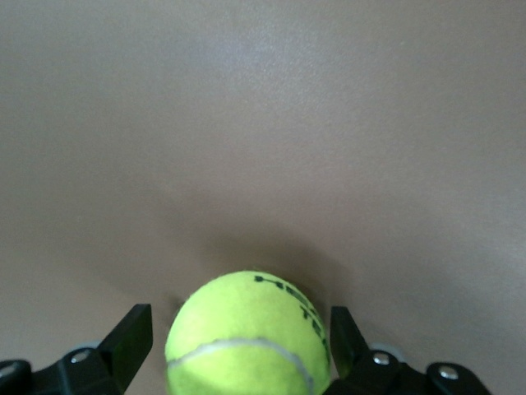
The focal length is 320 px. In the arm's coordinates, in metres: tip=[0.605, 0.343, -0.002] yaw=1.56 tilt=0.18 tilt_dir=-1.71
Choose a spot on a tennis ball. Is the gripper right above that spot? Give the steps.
Tennis ball: pixel (247, 335)
Where the gripper would land: (244, 314)
Gap right in the image: about 0.014 m
Gap up in the image: about 0.016 m (measured in the arm's xy plane; from this camera angle, the point appears below the landing spot)
Image right, in the arm's axes = (cos(yaw), sin(yaw)) = (cos(1.56), sin(1.56)) = (0.011, 1.000)
Image up, in the arm's axes = (-sin(yaw), cos(yaw)) = (-1.000, 0.011)
Move = gap right * image right + gap up * image up = 0.014 * (0.011, 1.000) + 0.016 * (-1.000, 0.011) = (-0.016, 0.014) m
Target = tip + move = (0.605, 0.343) + (-0.016, 0.014) = (0.589, 0.357) m
Distance to move = sqrt((-0.016)^2 + 0.014^2) = 0.021 m
Lined up (within 0.02 m)? 0.021 >= 0.02, so no
